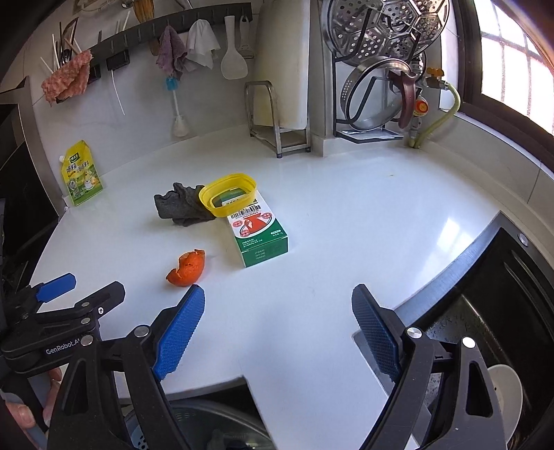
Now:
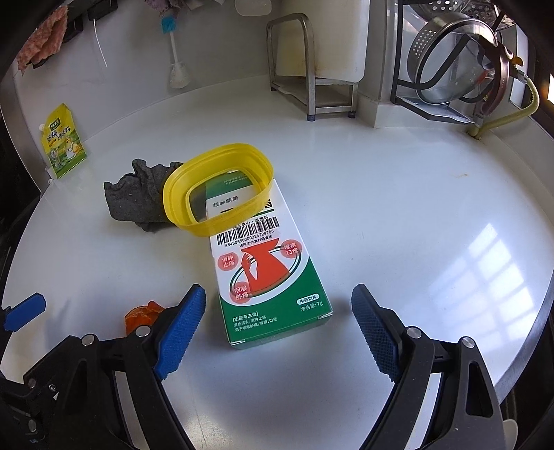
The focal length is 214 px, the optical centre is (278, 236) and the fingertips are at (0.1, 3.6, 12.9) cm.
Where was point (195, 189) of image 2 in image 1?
[214, 198]
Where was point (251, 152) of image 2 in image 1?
[244, 177]
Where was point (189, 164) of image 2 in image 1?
[210, 185]
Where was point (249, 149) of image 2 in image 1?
[242, 175]
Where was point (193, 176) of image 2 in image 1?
[213, 191]
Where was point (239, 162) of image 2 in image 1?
[237, 183]
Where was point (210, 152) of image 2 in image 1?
[221, 178]
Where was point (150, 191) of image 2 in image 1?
[187, 200]
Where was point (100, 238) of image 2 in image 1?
[143, 234]
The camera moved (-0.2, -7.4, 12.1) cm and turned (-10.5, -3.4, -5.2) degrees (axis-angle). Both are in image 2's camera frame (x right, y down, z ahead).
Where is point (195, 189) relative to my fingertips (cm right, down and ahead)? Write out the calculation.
In image 1: (214, 198)
Lens distortion: small
With the camera's turn undone = (214, 198) rotated by (10.5, 3.4, 5.2) degrees = (230, 151)
Shift in y = 151 - 189 = -38 px
Pixels from centre = 151 - 236 = -85 px
Depth = (focal length * move down - pixels from centre * move ahead) / shift = (214 * (-7.4) - (-85) * 12.1) / (-38) = (-1583.6 - (-1028.5)) / (-38) = -555.1 / (-38) = 14.6 cm
Right of the camera ≈ -6.1 cm
Down from the camera ≈ -3.4 cm
From the fingertips = (right, down, depth) - fingertips = (-6.1, -3.4, 14.6) - (0.1, 3.6, 12.9) = (-6.2, -7.0, 1.7) cm
Is that point where the fingertips would close? no
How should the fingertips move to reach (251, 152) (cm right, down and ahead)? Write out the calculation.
In image 1: (244, 177)
Lens distortion: small
With the camera's turn undone = (244, 177) rotated by (10.5, 3.4, 5.2) degrees = (263, 130)
Shift in y = 130 - 152 = -22 px
Pixels from centre = 130 - 236 = -106 px
Depth = (focal length * move down - pixels from centre * move ahead) / shift = (214 * (-7.4) - (-106) * 12.1) / (-22) = (-1583.6 - (-1282.6)) / (-22) = -301 / (-22) = 13.7 cm
Right of the camera ≈ -1.8 cm
Down from the camera ≈ -5.7 cm
From the fingertips = (right, down, depth) - fingertips = (-1.8, -5.7, 13.7) - (0.1, 3.6, 12.9) = (-1.9, -9.3, 0.8) cm
Is that point where the fingertips would close? no
